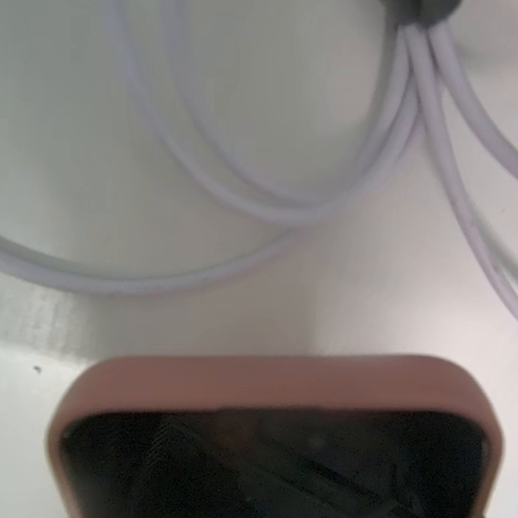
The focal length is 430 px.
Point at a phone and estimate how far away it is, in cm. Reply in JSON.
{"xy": [328, 511], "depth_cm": 7.7}
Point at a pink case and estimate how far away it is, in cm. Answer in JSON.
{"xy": [384, 383], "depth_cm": 6.4}
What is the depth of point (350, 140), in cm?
10.8
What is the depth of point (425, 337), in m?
0.138
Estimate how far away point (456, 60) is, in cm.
9.5
